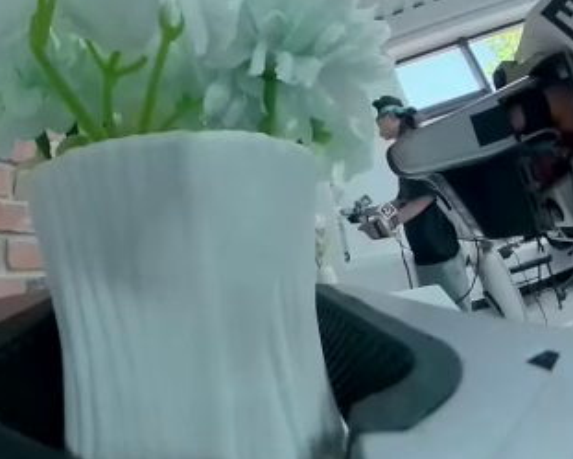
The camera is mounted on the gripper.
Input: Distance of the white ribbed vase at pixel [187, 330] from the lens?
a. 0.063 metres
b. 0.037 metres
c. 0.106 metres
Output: a.
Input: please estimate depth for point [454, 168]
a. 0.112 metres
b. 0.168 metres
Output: b.
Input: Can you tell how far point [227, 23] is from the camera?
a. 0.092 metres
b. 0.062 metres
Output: b.
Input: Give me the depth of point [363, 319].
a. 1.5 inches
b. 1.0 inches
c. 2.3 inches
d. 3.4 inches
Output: d.
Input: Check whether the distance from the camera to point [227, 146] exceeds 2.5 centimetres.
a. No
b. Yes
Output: b.
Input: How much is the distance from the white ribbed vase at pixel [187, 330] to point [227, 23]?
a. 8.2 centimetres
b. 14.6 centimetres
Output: a.
